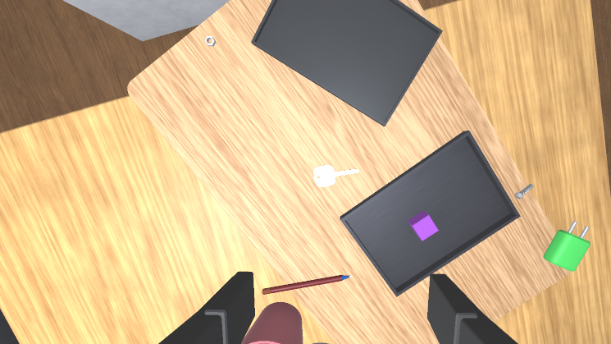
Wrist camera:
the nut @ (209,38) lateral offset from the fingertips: 156 mm left
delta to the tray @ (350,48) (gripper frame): 10 mm right; 174 mm up; 272 mm forward
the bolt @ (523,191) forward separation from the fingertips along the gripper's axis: 280 mm
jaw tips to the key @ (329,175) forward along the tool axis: 273 mm
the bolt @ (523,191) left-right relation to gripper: right
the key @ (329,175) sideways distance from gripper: 17 mm left
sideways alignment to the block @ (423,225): 102 mm right
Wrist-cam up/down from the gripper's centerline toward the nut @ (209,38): up
